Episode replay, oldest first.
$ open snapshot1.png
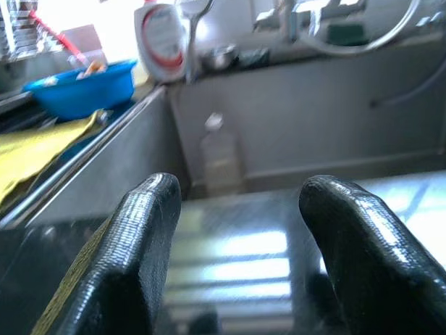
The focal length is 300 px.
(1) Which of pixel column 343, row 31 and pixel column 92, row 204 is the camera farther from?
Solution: My answer is pixel column 343, row 31.
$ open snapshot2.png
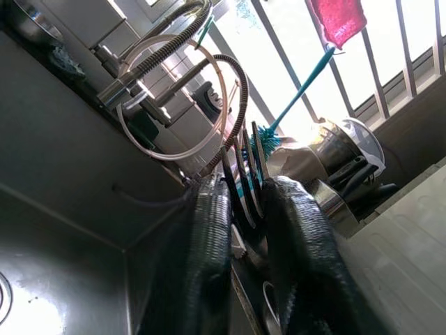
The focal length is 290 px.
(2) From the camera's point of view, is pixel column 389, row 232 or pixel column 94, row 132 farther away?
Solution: That's pixel column 389, row 232.
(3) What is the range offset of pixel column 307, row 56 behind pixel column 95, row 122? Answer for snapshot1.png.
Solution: Approximately 5.4 inches.
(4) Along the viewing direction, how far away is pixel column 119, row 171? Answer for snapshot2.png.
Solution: 21.6 inches, roughly.
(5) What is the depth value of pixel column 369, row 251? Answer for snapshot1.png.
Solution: That's 2.5 inches.
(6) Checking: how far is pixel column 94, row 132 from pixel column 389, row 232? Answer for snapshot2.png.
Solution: Approximately 29.3 inches.
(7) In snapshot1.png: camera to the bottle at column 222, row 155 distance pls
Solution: I'd say 20.8 inches.
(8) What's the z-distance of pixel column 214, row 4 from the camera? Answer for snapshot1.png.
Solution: 20.4 inches or so.
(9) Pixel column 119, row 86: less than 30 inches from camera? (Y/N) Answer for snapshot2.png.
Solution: Y
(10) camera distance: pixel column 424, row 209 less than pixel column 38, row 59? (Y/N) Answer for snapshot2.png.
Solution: N
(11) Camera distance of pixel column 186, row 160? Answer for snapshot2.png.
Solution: The depth is 25.0 inches.
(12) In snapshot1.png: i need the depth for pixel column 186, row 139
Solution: The depth is 23.2 inches.
